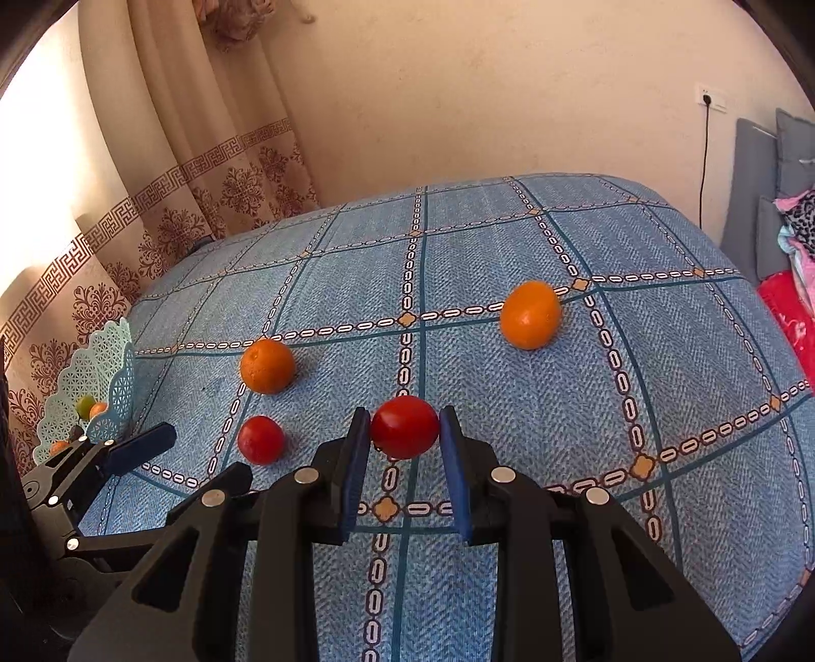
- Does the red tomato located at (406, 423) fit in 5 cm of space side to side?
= Yes.
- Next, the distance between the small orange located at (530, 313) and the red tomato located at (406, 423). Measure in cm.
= 9
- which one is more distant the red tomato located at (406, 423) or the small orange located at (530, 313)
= small orange
